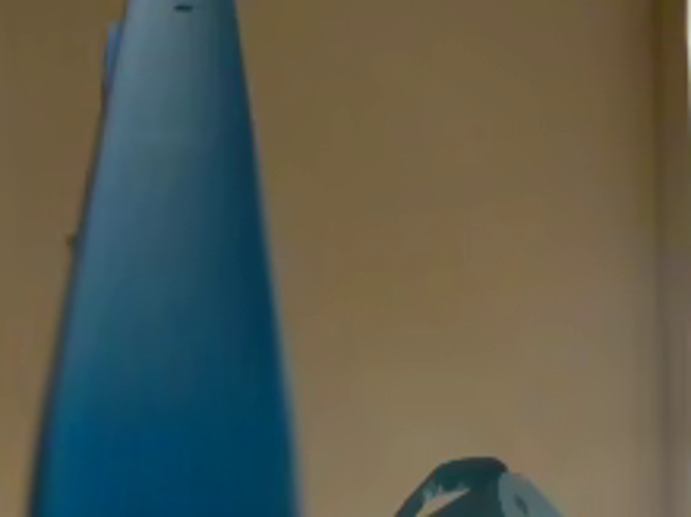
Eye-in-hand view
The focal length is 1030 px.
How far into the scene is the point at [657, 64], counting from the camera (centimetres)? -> The camera is 95.5 centimetres from the point at [657, 64].
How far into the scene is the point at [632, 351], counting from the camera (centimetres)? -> The camera is 98.2 centimetres from the point at [632, 351].
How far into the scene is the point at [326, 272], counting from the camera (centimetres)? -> The camera is 93.8 centimetres from the point at [326, 272].
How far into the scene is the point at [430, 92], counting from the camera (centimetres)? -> The camera is 93.3 centimetres from the point at [430, 92].
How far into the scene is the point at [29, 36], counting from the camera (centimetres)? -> The camera is 89.5 centimetres from the point at [29, 36].
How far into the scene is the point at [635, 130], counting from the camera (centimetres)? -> The camera is 95.8 centimetres from the point at [635, 130].
